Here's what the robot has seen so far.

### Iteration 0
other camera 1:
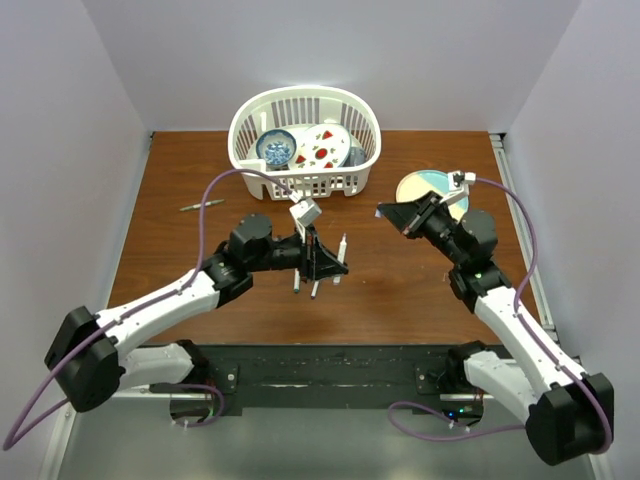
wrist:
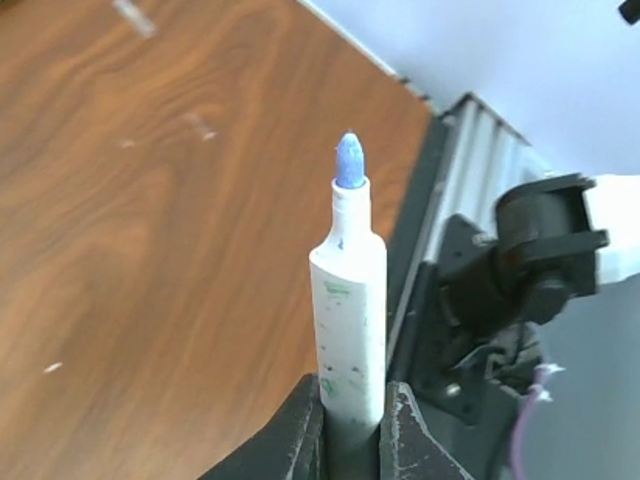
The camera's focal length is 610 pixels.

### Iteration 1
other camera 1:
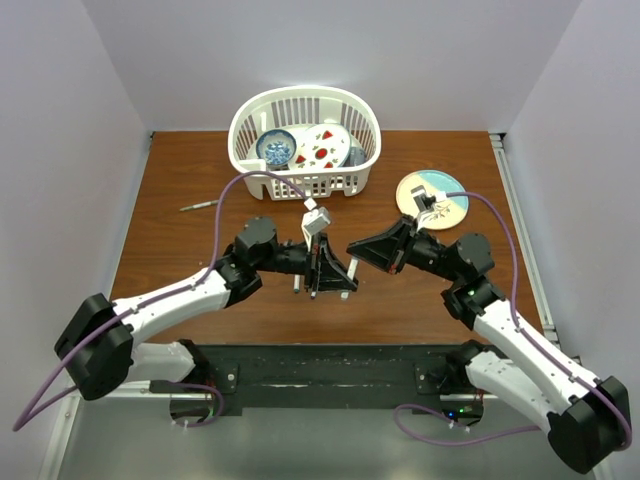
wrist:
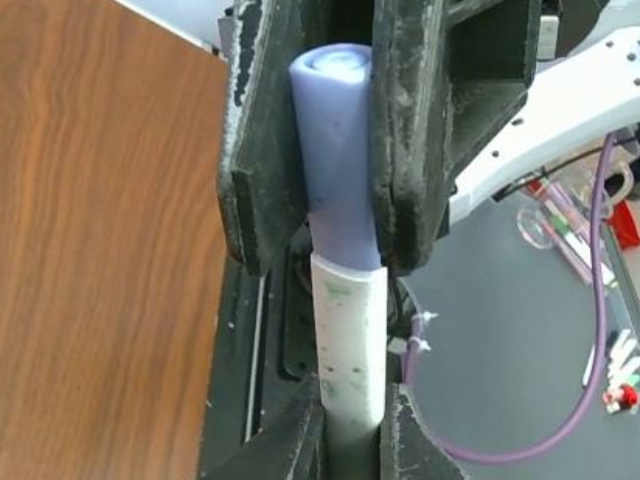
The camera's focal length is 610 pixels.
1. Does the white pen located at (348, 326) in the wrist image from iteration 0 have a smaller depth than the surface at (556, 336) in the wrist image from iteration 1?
yes
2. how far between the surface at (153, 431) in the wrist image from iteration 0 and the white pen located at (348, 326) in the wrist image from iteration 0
27.4 centimeters
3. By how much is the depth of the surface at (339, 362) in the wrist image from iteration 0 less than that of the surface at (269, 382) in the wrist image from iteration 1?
32.2 centimeters
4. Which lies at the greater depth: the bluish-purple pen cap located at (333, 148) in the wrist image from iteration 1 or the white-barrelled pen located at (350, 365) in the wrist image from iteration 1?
the white-barrelled pen
